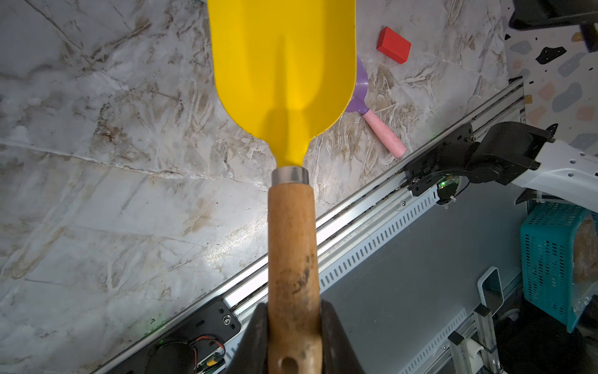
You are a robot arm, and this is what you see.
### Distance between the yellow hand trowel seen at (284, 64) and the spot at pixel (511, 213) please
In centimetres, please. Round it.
~80 centimetres

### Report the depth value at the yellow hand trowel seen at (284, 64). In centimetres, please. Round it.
~11 centimetres

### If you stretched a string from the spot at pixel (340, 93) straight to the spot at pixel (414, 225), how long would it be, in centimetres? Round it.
~45 centimetres

